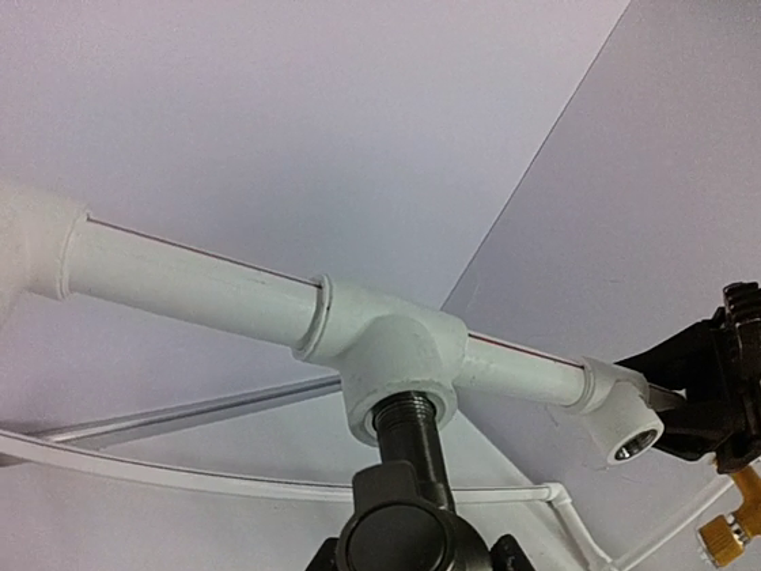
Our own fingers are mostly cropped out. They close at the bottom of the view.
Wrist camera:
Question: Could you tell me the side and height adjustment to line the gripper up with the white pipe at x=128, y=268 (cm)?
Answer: left by 9.1 cm / up by 4.8 cm

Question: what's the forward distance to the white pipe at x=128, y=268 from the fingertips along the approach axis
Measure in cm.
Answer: 5.4 cm

